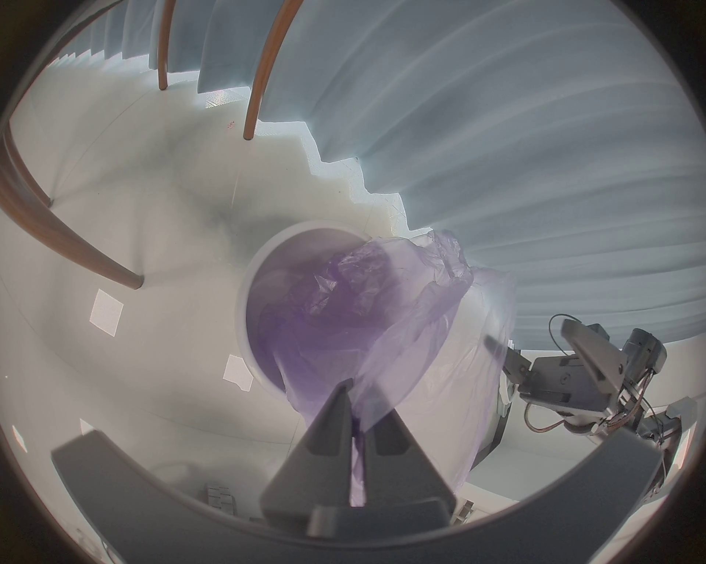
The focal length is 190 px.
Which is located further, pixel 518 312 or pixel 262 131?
pixel 518 312

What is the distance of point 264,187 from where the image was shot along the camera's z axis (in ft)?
1.32

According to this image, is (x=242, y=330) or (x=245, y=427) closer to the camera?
(x=242, y=330)

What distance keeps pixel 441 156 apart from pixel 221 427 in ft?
2.54

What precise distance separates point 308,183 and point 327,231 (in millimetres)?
331

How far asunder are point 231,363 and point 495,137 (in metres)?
0.75

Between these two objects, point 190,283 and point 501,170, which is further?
point 501,170

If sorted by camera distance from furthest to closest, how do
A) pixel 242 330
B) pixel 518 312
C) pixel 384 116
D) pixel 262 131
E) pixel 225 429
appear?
pixel 518 312 > pixel 262 131 > pixel 384 116 > pixel 225 429 > pixel 242 330

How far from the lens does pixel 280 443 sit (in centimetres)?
34.5

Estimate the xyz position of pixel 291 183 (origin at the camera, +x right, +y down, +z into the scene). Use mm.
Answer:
(-158, -256, 442)

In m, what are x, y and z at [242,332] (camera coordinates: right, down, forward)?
(-0.101, 0.045, 0.157)

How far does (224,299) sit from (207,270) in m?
0.07

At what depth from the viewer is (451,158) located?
1.309 feet

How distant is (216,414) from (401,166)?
697mm

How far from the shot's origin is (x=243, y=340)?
156 mm

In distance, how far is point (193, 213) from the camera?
31.0 centimetres

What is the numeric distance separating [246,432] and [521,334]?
5.769 ft

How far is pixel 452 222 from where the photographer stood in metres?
0.62

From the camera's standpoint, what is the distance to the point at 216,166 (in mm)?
337

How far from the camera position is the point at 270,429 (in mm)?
340

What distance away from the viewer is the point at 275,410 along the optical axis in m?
0.36

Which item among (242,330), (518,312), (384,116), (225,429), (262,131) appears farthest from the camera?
(518,312)

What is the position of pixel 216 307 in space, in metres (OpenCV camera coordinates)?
(-0.271, 0.049, 0.328)
